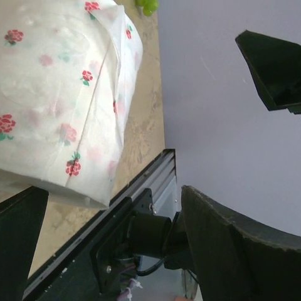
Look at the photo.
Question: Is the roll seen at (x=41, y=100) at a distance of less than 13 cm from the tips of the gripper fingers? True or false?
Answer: true

